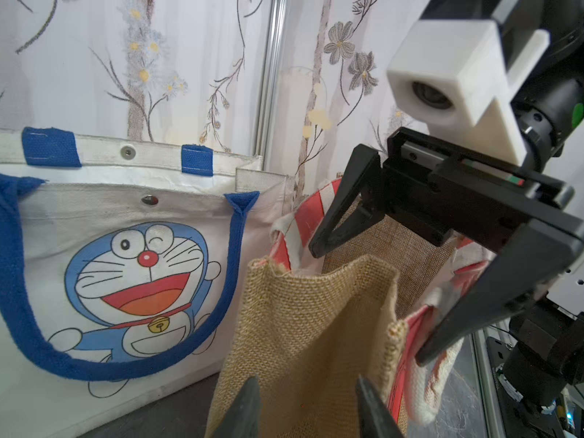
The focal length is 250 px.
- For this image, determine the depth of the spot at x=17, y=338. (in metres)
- approximately 0.184 m
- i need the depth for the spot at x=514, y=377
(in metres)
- approximately 0.326 m
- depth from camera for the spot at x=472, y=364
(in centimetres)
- approximately 36.0 cm
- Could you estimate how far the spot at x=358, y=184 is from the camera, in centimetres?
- approximately 15.4 cm
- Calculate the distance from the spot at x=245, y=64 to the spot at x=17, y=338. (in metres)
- approximately 0.617 m
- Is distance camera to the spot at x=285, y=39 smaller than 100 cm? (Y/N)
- Y
